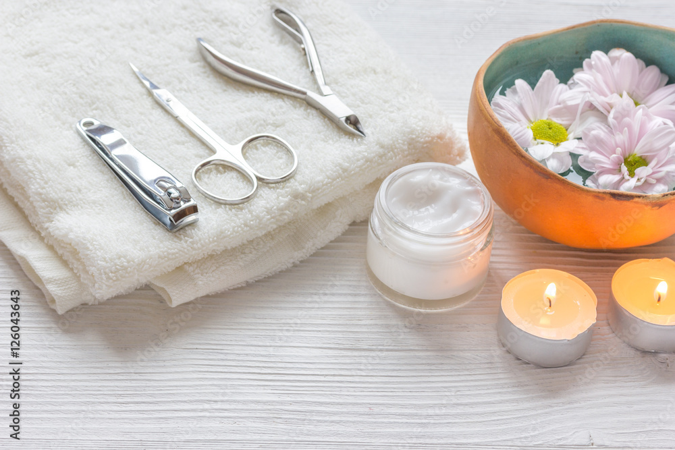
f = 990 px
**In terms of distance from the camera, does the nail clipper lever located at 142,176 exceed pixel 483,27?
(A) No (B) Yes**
A

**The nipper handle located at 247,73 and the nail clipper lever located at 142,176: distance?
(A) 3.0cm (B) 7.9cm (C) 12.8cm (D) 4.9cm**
B

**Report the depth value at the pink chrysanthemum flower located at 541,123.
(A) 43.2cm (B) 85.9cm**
A

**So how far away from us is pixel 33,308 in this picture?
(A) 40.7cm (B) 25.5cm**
A

